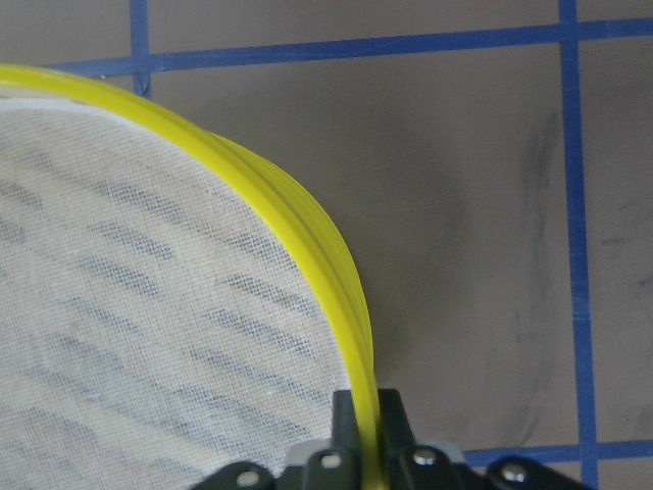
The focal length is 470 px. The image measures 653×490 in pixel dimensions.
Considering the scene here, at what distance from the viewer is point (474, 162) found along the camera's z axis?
263 mm

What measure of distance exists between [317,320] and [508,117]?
0.574 feet

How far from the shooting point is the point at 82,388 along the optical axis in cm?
17.2

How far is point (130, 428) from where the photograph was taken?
0.564ft

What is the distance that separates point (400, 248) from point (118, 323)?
15.2 centimetres

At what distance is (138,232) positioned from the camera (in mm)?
162

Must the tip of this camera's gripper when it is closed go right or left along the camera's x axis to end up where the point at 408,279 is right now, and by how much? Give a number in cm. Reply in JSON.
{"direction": "right", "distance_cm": 3.2}

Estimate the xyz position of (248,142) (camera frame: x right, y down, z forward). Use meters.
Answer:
(-0.047, -0.056, 0.265)

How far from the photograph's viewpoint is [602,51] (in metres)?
0.260

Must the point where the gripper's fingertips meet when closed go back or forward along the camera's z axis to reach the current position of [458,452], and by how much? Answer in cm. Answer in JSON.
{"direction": "back", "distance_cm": 4.1}

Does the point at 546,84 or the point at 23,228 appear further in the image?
the point at 546,84

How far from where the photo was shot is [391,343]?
26.7 cm

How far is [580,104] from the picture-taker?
0.855 ft

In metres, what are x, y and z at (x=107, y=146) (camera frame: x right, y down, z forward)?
(-0.073, -0.031, 0.153)

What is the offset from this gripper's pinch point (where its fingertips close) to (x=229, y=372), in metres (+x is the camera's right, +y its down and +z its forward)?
(-0.047, -0.014, 0.006)

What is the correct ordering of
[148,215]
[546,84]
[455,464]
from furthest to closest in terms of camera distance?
1. [546,84]
2. [148,215]
3. [455,464]

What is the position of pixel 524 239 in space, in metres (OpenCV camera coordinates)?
(0.107, -0.001, 0.264)

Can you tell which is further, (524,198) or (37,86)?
(524,198)

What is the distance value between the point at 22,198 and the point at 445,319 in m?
0.208

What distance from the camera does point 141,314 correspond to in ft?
0.549

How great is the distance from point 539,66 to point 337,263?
193 mm

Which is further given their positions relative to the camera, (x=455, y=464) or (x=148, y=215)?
(x=148, y=215)

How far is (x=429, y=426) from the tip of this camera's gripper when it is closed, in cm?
12.5

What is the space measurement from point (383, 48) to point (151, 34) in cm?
13.0

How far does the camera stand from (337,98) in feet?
0.864

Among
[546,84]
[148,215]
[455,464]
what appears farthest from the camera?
[546,84]

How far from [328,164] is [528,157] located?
0.111 metres
